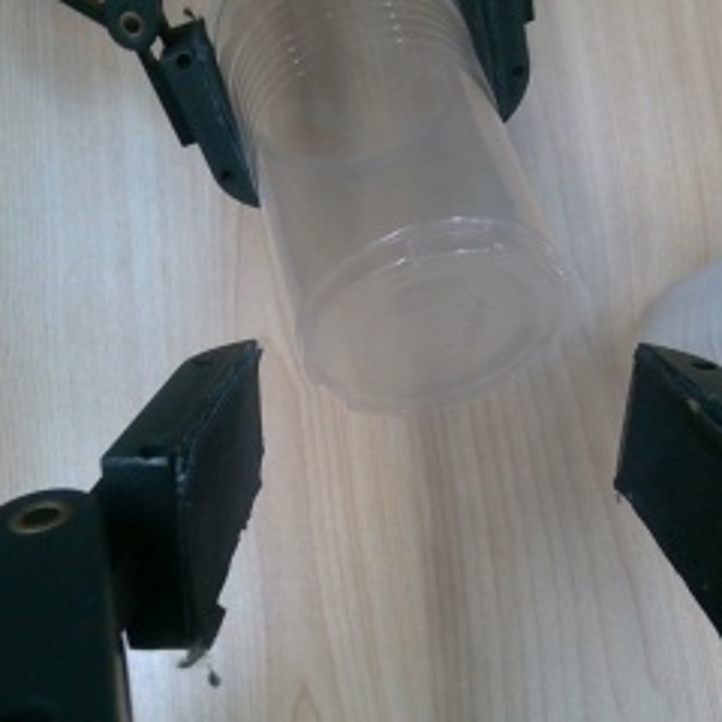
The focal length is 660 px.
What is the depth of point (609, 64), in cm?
28.2
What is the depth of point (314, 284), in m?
0.108
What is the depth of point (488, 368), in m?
0.129
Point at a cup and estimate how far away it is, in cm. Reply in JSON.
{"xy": [416, 254], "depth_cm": 10.2}
